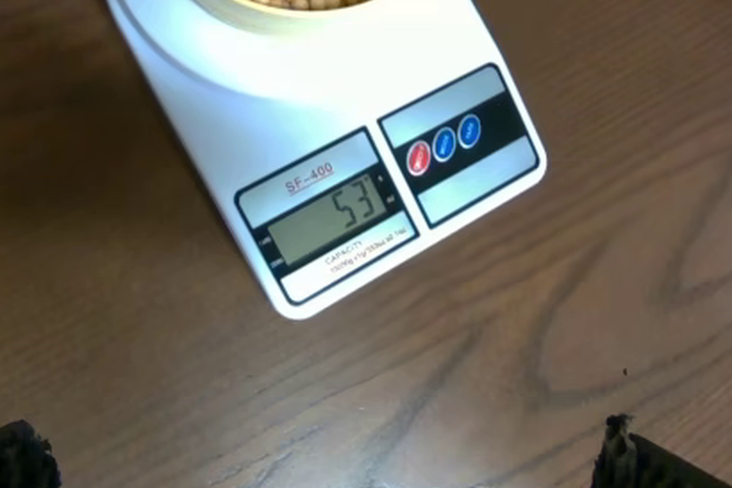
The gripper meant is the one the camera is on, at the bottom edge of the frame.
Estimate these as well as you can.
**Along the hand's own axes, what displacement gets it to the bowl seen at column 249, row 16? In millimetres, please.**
27 millimetres left, 60 millimetres up, 146 millimetres forward.

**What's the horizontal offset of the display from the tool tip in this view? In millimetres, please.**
9 millimetres right.

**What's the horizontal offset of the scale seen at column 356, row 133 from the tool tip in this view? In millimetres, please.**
12 millimetres right.

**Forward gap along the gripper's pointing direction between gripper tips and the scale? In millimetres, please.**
About 183 millimetres.

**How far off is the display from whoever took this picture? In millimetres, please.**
About 255 millimetres.

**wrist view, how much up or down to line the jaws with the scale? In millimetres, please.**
10 millimetres up.

